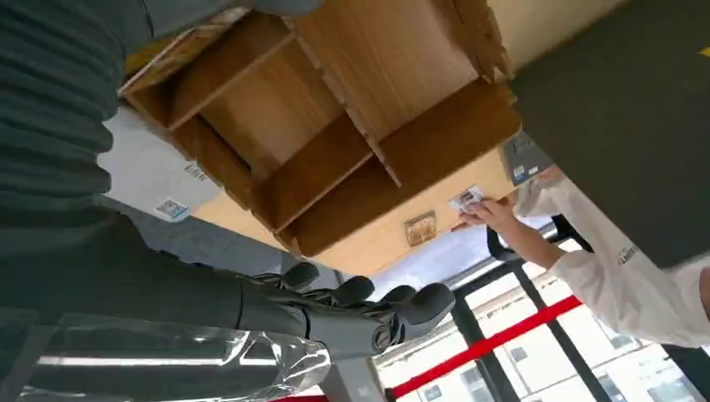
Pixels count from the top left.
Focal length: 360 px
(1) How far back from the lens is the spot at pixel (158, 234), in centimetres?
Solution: 154.8 cm
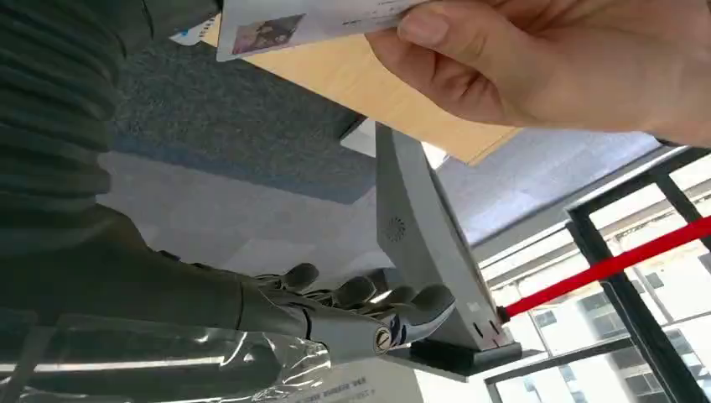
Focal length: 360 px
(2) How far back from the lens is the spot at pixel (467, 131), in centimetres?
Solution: 50.0 cm
